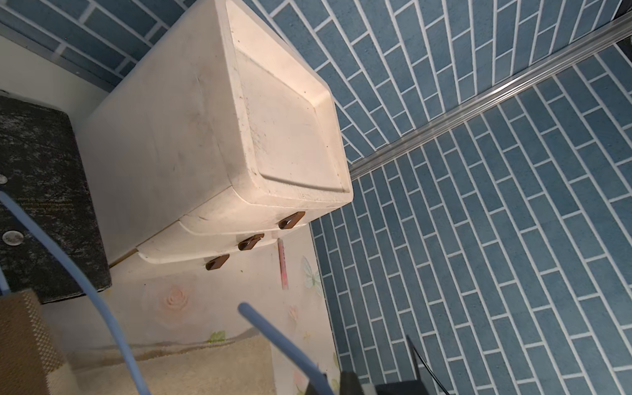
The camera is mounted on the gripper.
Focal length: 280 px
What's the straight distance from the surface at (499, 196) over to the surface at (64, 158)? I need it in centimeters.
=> around 79.3 centimeters
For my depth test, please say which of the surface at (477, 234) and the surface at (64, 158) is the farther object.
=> the surface at (477, 234)
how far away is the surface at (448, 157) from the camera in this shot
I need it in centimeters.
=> around 72.9 centimeters
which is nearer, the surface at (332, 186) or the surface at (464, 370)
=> the surface at (332, 186)
